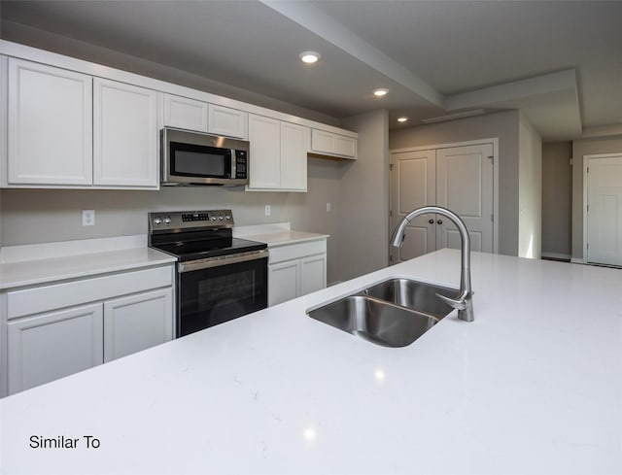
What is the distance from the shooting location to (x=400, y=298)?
5.50 feet

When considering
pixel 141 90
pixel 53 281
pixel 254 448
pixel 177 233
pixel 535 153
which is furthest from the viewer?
pixel 535 153

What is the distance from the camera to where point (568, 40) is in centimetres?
258

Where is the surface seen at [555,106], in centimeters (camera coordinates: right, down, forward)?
(287, -154, 385)

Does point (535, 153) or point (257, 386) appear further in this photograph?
point (535, 153)

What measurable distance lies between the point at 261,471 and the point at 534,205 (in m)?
6.29

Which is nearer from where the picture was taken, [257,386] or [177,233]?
[257,386]

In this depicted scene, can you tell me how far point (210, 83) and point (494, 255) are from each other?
9.14ft

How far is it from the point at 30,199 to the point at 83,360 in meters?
1.11

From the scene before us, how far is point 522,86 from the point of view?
3.46 metres

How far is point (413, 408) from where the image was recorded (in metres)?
0.64

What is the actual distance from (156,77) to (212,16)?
0.93 metres

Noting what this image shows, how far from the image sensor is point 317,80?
9.95ft

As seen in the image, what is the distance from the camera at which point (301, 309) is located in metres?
1.21

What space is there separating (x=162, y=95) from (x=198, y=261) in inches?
48.3

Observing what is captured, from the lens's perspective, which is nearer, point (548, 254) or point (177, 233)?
point (177, 233)

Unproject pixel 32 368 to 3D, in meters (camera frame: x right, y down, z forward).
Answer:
(-1.39, 0.65, 1.63)

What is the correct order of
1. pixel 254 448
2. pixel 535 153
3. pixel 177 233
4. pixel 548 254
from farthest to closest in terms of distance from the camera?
pixel 548 254, pixel 535 153, pixel 177 233, pixel 254 448

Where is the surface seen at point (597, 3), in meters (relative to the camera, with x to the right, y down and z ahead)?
(1.83, -1.50, 2.10)

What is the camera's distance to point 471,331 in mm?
1021

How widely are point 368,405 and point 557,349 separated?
62 cm

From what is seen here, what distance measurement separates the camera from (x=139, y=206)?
101 inches

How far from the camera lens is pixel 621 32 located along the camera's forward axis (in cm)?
244
